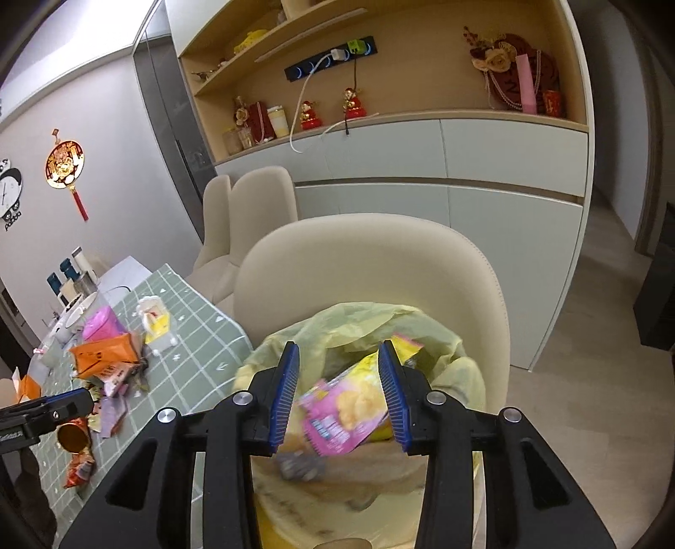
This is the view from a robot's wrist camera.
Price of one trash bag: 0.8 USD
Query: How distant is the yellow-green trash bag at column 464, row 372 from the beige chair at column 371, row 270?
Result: 15 centimeters
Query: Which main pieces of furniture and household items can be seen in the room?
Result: Chairs, table, cabinet, shelves, clock, trash bag
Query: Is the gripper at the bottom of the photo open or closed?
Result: Open
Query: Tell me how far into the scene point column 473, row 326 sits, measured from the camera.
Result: 24 centimeters
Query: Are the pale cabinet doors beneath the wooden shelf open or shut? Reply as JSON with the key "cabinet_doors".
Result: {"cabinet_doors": "shut"}
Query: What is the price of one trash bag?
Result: 0.8 USD
